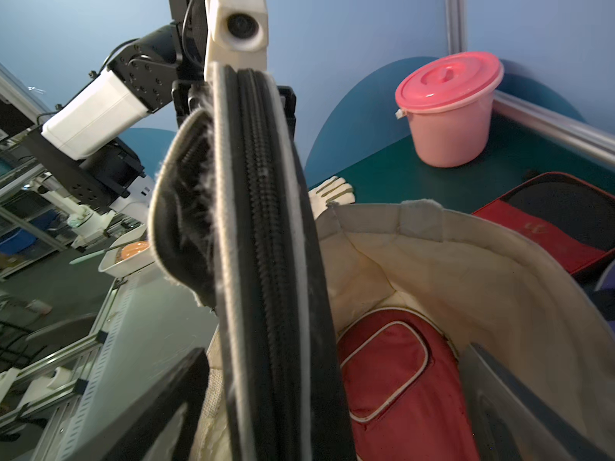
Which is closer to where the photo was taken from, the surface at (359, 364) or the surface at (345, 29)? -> surface at (359, 364)
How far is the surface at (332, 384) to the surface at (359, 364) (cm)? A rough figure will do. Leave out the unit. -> 40
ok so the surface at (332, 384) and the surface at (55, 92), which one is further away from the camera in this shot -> surface at (55, 92)
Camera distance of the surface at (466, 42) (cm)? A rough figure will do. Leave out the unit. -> 66
